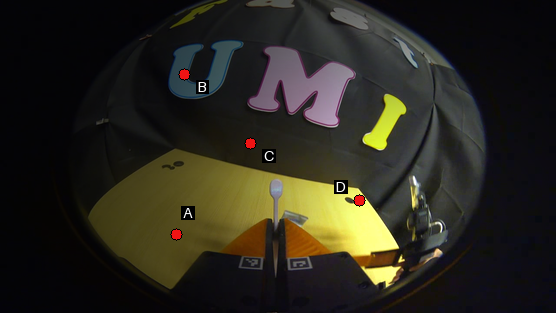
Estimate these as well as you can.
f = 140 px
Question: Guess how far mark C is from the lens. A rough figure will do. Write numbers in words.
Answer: fifty-seven centimetres

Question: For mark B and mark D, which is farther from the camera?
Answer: mark D

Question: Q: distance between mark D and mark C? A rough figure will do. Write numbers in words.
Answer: sixty-one centimetres

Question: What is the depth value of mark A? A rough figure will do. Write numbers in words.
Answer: twenty-four centimetres

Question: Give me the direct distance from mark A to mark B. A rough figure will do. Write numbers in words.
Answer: sixty-four centimetres

